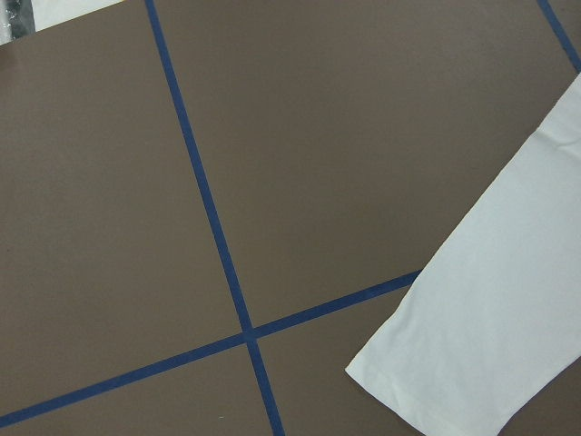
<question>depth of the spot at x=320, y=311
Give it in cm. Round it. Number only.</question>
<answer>39</answer>
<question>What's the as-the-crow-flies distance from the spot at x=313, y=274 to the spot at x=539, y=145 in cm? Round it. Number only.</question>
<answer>25</answer>
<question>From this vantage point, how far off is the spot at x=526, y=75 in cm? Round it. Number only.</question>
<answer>43</answer>
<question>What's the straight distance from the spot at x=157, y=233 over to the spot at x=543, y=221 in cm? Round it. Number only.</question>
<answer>37</answer>
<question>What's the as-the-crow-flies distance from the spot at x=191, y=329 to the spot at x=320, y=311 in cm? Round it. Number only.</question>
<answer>12</answer>
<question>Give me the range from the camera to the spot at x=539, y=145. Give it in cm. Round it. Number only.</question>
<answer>41</answer>
